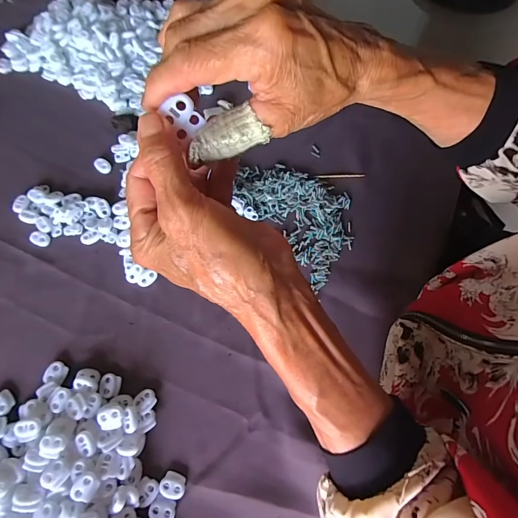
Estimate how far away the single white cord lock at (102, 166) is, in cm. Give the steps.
Opposite edges: (94, 166), (111, 166)
True size ~ 2.2 cm
Apparent size = 111 - 94 = 17 px
Focal length ~ 360 px
Distance from the camera = focal length * true size / apparent size = 360 * 2.2 / 17 = 46.6 cm
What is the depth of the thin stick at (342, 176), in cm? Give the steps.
Opposite edges: (314, 176), (365, 175)
True size ~ 6.3 cm
Apparent size = sqrt((365 - 314)**2 + (176 - 175)**2) = 51 px
Distance from the camera = focal length * true size / apparent size = 360 * 6.3 / 51 = 44.5 cm
